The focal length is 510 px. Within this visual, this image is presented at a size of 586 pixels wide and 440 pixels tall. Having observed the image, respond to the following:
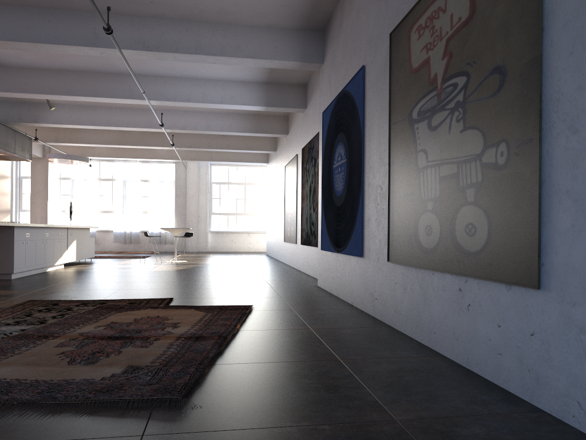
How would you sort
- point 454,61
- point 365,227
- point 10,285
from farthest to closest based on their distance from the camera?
point 10,285, point 365,227, point 454,61

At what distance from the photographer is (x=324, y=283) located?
7618 mm

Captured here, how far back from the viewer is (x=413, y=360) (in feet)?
11.1

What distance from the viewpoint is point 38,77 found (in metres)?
9.78

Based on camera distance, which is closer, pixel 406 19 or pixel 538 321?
pixel 538 321

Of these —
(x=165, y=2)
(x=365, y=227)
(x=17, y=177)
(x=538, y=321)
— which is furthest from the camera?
(x=17, y=177)

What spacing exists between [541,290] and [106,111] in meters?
12.5

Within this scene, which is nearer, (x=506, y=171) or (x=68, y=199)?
(x=506, y=171)

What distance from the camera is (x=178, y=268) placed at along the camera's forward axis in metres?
11.6

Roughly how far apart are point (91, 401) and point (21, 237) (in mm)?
7652

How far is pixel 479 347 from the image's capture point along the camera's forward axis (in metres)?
3.05

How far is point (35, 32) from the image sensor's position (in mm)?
7111

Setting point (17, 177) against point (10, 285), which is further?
point (17, 177)

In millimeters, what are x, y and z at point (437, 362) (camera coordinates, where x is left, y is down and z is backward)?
(-812, 865, -3345)

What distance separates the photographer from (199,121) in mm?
13185

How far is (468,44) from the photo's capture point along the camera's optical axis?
3.21m

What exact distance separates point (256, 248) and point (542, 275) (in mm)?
19951

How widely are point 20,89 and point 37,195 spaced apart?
9.04 meters

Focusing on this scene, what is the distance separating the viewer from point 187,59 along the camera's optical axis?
7717mm

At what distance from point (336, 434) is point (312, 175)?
26.2 feet

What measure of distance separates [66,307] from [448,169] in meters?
4.24

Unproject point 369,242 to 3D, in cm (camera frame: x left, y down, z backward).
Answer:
(-58, 11, -532)

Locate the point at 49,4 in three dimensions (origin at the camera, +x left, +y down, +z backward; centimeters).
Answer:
(368, -313, -702)
